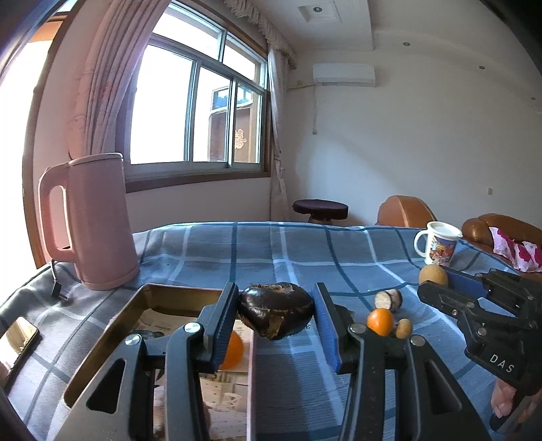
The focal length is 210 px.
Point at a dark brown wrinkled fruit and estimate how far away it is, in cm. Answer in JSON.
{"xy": [275, 309], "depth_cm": 9.6}
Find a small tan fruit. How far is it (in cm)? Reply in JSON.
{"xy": [404, 327], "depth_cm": 20.0}
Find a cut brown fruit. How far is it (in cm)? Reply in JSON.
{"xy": [389, 299], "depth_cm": 25.0}
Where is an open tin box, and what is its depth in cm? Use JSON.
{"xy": [119, 326], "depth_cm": 16.0}
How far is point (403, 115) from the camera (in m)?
1.874
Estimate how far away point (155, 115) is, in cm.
104.1
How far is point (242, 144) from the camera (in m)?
2.103
